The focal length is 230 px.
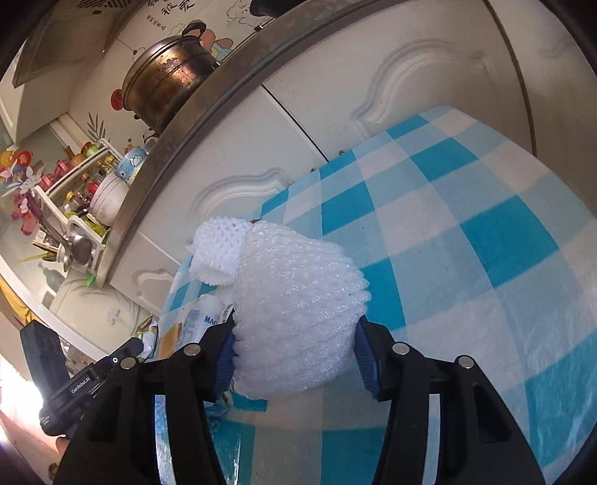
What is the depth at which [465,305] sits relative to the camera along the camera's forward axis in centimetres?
9.9

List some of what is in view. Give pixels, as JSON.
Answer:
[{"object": "white foam net", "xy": [294, 317]}]

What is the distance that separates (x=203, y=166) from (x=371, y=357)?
36.6 cm

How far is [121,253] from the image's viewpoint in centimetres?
48.8

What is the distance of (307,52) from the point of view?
21.7 cm

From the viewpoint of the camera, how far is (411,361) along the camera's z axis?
6.8 centimetres

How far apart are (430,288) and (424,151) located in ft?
0.511

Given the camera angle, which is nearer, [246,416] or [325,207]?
[246,416]

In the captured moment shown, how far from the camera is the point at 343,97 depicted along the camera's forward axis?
0.261 metres

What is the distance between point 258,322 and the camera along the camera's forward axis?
0.097 meters

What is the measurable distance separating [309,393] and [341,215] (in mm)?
161

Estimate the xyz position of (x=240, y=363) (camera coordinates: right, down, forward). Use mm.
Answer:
(-26, 51, 89)

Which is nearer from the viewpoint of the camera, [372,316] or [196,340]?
[372,316]

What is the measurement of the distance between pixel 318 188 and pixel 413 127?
0.153 meters

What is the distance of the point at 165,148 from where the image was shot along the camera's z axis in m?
0.285

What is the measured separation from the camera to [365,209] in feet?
0.675

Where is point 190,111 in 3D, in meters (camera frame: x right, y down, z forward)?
(-0.151, -0.187, 0.249)

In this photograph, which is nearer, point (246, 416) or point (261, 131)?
point (246, 416)
